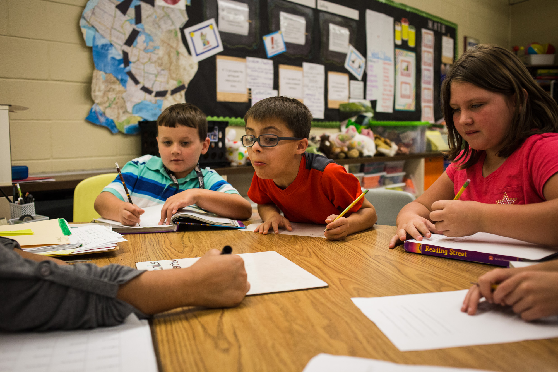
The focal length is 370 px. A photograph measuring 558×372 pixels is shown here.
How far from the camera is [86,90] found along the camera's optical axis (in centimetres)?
193

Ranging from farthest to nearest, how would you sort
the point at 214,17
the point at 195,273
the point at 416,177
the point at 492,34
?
the point at 492,34
the point at 416,177
the point at 214,17
the point at 195,273

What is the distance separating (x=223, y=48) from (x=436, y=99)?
2.81 m

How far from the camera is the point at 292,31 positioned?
279 centimetres

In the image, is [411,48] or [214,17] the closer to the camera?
[214,17]

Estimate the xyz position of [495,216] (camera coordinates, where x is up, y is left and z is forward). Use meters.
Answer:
(-0.07, -0.46, 0.79)

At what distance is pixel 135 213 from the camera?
1.12m

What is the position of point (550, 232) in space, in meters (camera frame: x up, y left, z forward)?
(-0.09, -0.54, 0.74)

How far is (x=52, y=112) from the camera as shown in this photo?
1856mm

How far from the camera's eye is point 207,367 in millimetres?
398

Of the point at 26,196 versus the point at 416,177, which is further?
the point at 416,177

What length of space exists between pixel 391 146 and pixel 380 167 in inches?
9.5

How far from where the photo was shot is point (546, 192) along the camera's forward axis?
31.9 inches

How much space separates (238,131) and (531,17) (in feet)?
14.9

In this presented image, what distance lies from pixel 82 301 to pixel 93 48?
183 cm

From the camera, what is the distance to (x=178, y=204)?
3.73ft

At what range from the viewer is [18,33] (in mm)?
1741

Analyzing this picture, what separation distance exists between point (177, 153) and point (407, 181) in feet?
8.33

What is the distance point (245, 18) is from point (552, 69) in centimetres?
389

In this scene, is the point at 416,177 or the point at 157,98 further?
the point at 416,177

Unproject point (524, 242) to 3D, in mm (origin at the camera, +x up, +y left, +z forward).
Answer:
(-123, -537, 802)

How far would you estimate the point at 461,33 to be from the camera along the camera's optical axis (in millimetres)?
4340

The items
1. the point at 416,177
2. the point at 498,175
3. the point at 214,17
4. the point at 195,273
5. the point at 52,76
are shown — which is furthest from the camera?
the point at 416,177
